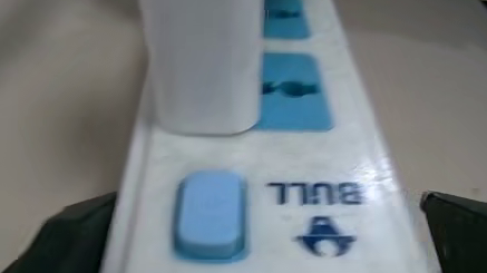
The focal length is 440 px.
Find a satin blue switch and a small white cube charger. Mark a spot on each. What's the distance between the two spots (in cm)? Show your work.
Satin blue switch: pixel (210, 216), depth ≈ 8.0 cm
Small white cube charger: pixel (197, 13), depth ≈ 8.2 cm
Gap across the image ≈ 3.8 cm
Depth gap = 8.2 - 8.0 = 0.2 cm
Total distance = √(gap across the image² + depth gap²) = √(3.8² + 0.2²) = 3.8 cm
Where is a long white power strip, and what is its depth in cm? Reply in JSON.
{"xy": [322, 270], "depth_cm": 7.8}
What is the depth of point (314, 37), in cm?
13.3
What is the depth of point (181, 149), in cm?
9.7
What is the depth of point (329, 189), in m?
0.091
